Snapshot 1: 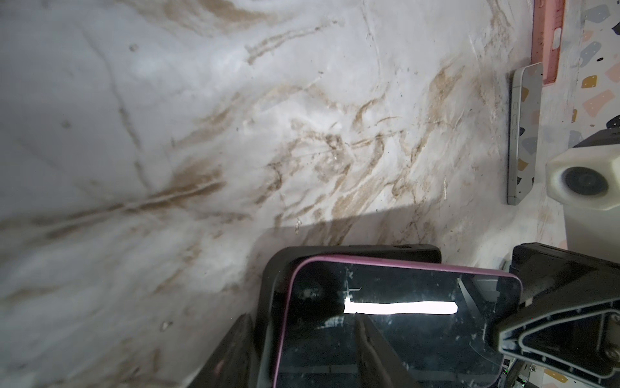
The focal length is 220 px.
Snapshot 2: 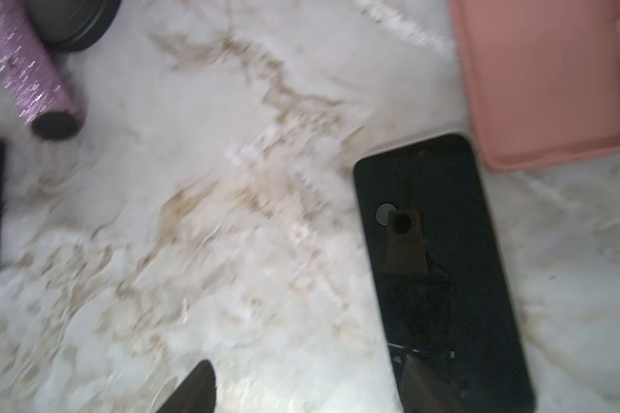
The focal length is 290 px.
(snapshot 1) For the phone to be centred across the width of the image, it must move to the left.
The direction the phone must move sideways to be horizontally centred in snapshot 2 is left.
